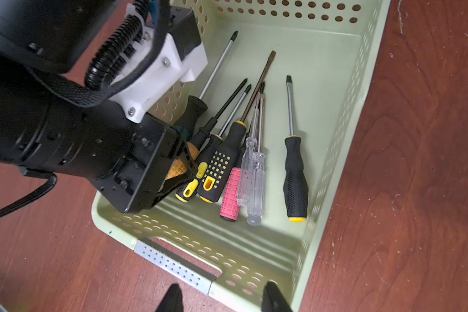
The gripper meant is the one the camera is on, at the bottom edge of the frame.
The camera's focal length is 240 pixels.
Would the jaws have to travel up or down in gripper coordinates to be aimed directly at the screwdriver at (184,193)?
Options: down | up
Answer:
down
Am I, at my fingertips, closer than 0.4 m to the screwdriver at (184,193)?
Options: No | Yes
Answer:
Yes
